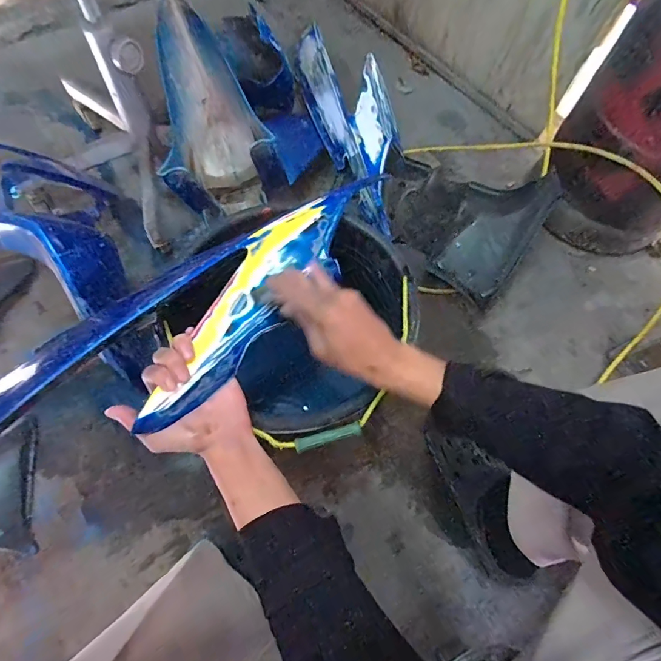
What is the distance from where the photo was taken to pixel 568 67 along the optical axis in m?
0.91

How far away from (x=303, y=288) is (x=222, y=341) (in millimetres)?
106

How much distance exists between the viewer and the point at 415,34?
3.907 ft

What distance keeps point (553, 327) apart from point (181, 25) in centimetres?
90.9

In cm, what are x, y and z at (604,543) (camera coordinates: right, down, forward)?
(22.2, 17.3, 33.4)

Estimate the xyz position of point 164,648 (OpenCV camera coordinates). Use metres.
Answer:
(-0.138, 0.264, 0.343)

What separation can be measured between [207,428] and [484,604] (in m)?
0.52

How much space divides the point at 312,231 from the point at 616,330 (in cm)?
68.4

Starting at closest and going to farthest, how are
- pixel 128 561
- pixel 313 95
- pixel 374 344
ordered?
pixel 374 344
pixel 128 561
pixel 313 95

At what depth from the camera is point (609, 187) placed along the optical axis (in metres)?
0.77

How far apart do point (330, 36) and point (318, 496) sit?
1339mm

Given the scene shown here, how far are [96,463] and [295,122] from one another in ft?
2.64

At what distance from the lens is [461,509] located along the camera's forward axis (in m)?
0.67

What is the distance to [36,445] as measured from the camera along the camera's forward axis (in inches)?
27.21

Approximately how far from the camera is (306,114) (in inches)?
37.21

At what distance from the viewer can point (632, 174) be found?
2.346ft

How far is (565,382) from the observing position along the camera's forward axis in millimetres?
794

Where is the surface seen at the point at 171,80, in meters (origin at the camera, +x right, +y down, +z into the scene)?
(-0.301, -0.474, 0.783)

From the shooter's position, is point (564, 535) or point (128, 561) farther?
point (128, 561)

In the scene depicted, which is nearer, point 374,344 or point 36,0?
point 374,344

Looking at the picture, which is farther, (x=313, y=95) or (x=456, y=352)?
(x=313, y=95)

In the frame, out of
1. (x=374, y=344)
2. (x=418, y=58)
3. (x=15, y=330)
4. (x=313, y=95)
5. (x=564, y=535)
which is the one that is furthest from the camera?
(x=418, y=58)

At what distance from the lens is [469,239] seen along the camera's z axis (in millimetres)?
802
